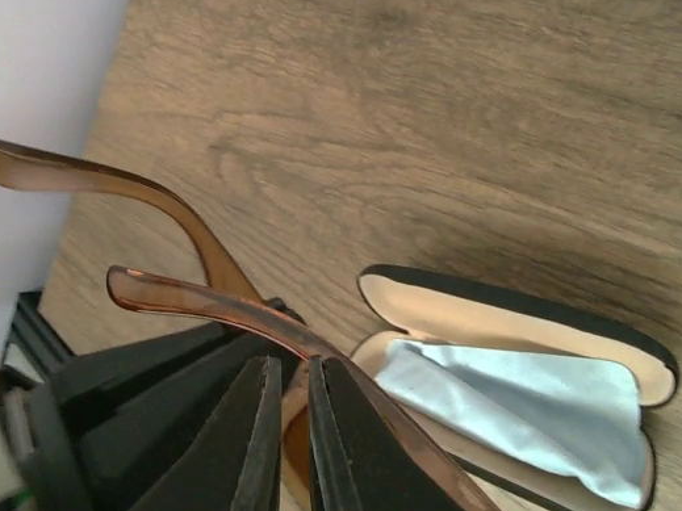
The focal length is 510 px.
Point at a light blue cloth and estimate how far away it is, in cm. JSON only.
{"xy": [560, 413], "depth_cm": 26.1}
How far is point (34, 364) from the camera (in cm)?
63.5
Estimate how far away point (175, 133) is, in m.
0.498
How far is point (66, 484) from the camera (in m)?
0.130
